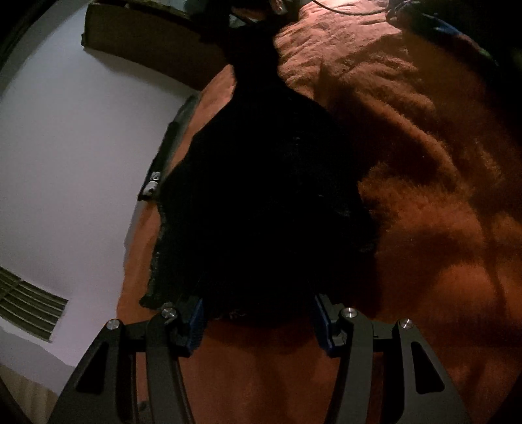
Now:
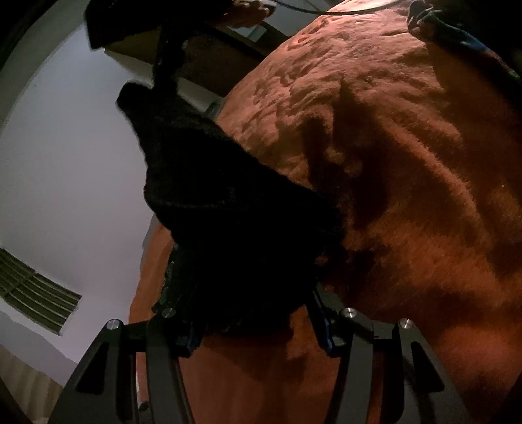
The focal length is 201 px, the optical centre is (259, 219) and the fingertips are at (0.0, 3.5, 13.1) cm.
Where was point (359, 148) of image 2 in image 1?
[339, 120]
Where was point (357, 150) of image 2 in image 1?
[337, 122]
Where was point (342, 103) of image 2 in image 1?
[321, 84]
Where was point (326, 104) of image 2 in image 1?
[306, 86]
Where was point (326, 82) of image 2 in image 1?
[305, 67]
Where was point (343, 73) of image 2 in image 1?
[322, 59]
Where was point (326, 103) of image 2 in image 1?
[306, 85]
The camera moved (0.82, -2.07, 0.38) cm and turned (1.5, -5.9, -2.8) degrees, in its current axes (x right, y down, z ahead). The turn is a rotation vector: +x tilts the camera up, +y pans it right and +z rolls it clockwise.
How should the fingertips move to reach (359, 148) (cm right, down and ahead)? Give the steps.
Same point in image 1: (339, 120)
Lens distortion: too large to triangulate
Depth by eye ≈ 13.7 cm
Right of the camera ≈ 7.9 cm
Down from the camera ≈ -5.6 cm
Offset = (right, down, depth) − fingertips = (7.9, -5.6, 13.7) − (0.0, 3.5, 13.1) = (7.9, -9.1, 0.6) cm
Would the fingertips close on that exact spot? no
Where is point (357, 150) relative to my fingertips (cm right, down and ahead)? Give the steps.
Same point in image 1: (337, 122)
Lens distortion: too large to triangulate
Depth by eye ≈ 13.8 cm
Right of the camera ≈ 7.7 cm
Down from the camera ≈ -5.4 cm
Offset = (right, down, depth) − fingertips = (7.7, -5.4, 13.8) − (0.0, 3.5, 13.1) = (7.7, -8.9, 0.7) cm
Would the fingertips close on that exact spot? no
